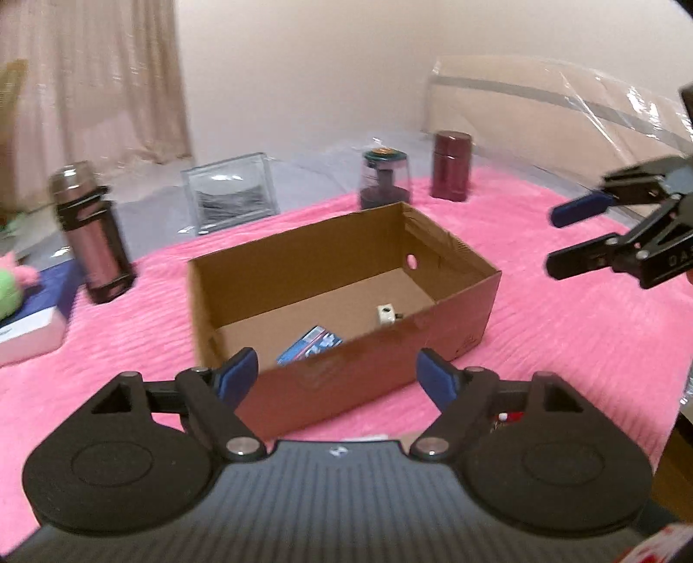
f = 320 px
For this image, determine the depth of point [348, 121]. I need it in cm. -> 139.2 centimeters.
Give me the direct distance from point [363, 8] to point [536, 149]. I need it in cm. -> 101.2 centimeters.
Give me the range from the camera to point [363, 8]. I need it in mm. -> 1120 millimeters.
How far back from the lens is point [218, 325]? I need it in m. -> 0.464 meters.
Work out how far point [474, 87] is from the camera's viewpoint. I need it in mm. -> 1258 millimeters.
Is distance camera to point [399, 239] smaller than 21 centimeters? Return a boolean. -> False
